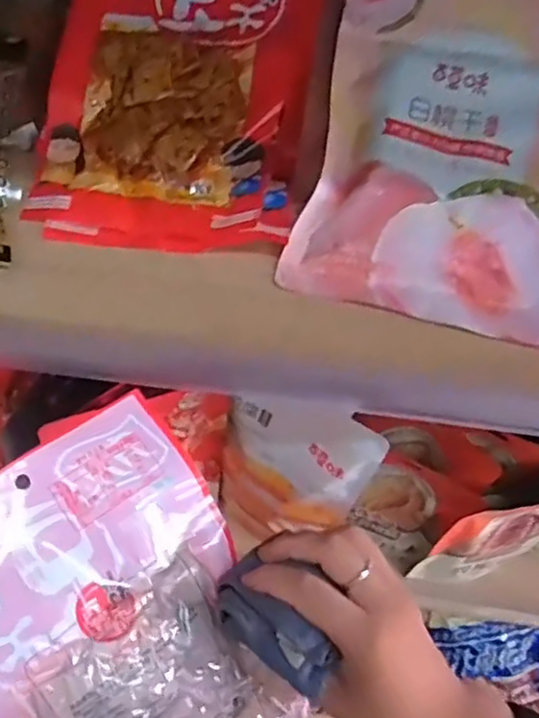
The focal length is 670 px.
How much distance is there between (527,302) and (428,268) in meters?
0.063

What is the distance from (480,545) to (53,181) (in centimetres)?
46.4

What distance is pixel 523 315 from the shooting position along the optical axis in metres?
0.431

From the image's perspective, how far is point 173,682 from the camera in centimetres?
33.2

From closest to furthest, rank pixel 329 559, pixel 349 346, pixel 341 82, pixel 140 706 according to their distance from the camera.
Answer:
pixel 140 706, pixel 329 559, pixel 349 346, pixel 341 82

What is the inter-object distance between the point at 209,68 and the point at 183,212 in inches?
4.17

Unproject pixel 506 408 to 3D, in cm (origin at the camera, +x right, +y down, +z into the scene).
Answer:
(13.9, 3.1, 41.3)

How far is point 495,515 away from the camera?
0.555m

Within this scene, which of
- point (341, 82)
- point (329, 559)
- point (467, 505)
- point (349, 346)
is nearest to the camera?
point (329, 559)

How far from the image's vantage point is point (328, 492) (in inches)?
22.26

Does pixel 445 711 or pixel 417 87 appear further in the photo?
pixel 417 87

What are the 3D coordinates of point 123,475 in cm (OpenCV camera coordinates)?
(-7.7, 6.2, 33.9)

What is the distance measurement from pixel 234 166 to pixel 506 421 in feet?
0.785

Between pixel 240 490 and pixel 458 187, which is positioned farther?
pixel 240 490

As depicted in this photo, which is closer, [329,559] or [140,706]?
[140,706]

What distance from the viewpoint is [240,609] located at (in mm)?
332

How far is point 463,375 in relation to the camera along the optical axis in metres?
0.419

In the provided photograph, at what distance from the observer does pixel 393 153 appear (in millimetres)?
451

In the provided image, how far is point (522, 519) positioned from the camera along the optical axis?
1.927 feet

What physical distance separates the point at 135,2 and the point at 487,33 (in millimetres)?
238

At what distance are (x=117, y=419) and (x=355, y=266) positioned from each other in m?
0.185

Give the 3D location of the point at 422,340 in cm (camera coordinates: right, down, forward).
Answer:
(9.2, -1.0, 42.5)

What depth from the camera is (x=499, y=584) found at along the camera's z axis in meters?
0.662
